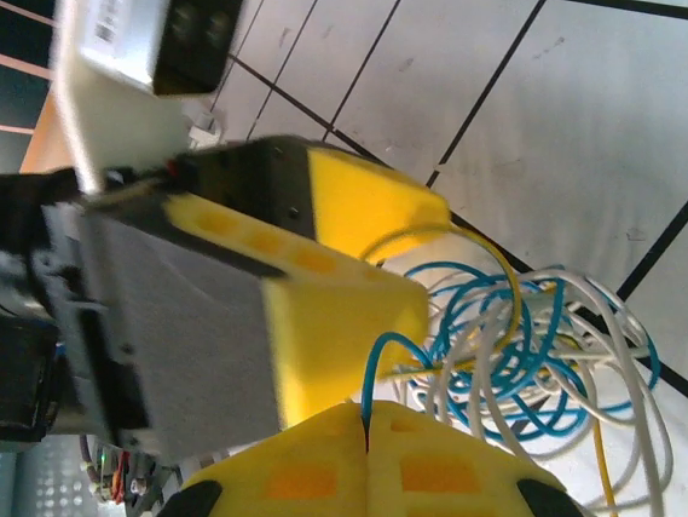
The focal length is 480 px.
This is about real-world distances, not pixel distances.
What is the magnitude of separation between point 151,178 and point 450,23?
17.3 centimetres

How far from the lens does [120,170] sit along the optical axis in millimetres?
143

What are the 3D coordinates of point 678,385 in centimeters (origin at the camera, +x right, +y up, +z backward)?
(9.6, -3.6, -13.3)

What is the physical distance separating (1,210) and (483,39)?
8.12 inches

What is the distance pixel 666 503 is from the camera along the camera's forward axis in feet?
0.426

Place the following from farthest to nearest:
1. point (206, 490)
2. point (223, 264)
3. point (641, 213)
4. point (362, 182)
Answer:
point (362, 182)
point (641, 213)
point (223, 264)
point (206, 490)

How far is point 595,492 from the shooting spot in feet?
0.471

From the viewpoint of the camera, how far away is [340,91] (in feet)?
0.978

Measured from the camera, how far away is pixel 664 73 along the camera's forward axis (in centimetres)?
15.5

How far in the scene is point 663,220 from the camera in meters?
0.146

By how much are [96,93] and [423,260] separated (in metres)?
0.142

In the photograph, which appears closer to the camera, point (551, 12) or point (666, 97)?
point (666, 97)

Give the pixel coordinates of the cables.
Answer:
(543, 345)

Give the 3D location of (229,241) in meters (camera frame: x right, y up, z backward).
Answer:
(-0.025, 0.004, -0.103)

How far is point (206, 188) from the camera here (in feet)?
0.510

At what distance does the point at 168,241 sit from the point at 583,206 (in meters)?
0.140

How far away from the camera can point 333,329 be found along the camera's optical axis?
0.314 ft

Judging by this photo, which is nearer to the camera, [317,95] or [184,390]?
[184,390]
